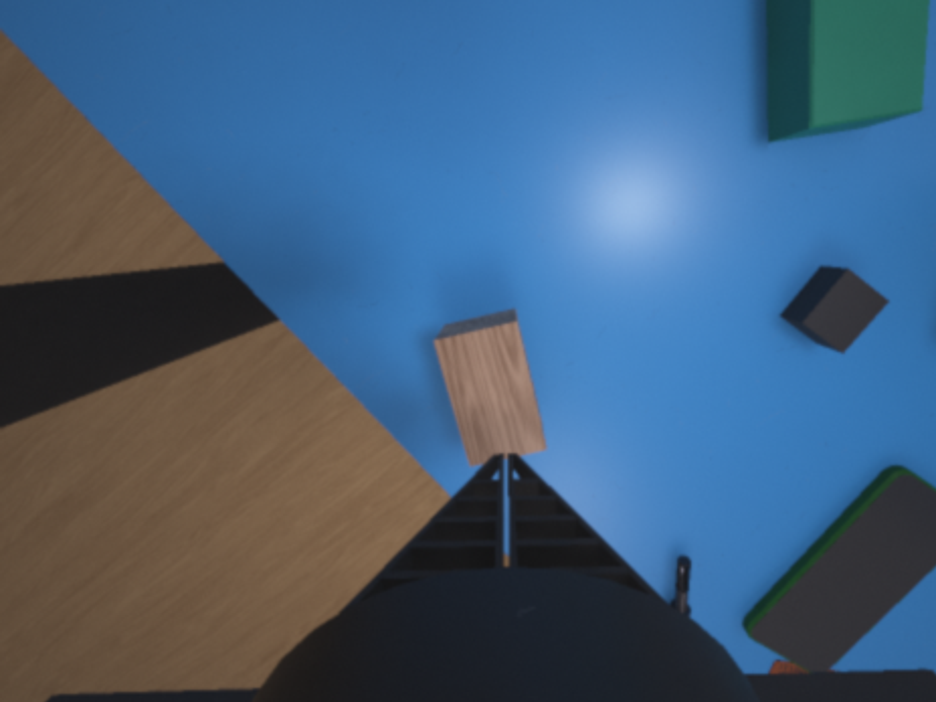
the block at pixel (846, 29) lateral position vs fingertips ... right by 139 mm
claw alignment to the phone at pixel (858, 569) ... right by 216 mm, down by 137 mm
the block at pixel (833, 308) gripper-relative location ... right by 164 mm, up by 29 mm, forward by 84 mm
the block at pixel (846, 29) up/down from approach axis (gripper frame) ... up by 146 mm
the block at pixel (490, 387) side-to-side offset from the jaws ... left by 7 mm
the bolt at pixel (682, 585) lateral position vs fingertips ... right by 107 mm
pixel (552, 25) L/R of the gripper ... right
